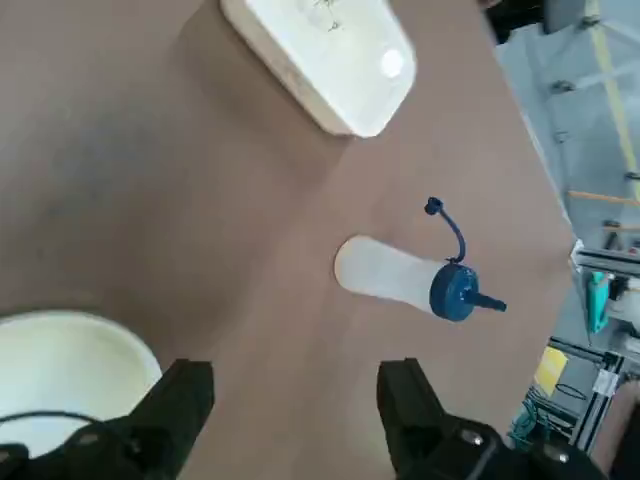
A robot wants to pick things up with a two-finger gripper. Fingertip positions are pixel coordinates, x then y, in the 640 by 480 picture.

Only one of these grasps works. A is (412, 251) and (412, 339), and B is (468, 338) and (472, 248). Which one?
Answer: B

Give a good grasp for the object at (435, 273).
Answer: [[437, 325], [493, 274]]

